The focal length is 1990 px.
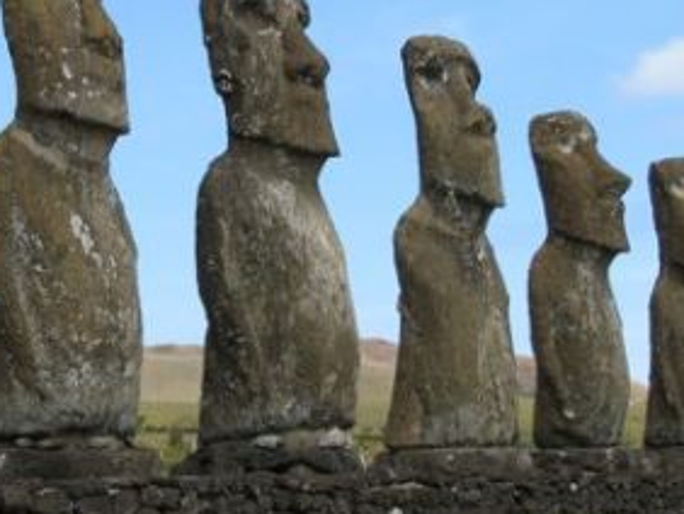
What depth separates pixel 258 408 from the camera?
1460 centimetres

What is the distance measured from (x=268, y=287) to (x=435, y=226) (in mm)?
2901

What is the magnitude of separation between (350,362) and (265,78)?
2.25 meters

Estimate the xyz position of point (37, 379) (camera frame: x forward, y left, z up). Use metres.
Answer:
(12.53, 1.92, -0.78)

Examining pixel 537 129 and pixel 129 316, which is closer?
pixel 129 316

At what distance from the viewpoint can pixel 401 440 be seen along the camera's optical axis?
54.1ft

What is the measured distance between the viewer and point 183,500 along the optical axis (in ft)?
42.8

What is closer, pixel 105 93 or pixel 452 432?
pixel 105 93

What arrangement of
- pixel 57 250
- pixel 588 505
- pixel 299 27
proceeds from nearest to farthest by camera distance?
pixel 57 250
pixel 299 27
pixel 588 505

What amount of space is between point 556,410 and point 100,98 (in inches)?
286

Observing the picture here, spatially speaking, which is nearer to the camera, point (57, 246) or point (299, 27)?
point (57, 246)

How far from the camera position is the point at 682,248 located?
22.2 m

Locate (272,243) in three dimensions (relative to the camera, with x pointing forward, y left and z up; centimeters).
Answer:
(1476, 51, 10)

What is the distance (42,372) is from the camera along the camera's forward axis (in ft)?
41.1

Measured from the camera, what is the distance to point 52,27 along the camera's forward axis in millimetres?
13077

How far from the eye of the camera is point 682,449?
20980 mm

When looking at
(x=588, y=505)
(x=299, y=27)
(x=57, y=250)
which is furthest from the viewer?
(x=588, y=505)

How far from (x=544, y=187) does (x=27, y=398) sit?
8.55 metres

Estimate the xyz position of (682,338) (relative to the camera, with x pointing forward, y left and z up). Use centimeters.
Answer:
(2161, -362, -86)

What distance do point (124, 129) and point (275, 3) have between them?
2.43 m

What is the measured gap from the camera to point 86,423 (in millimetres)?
12687

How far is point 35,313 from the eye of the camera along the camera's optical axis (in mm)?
12593

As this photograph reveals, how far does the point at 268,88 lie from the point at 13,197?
300 centimetres
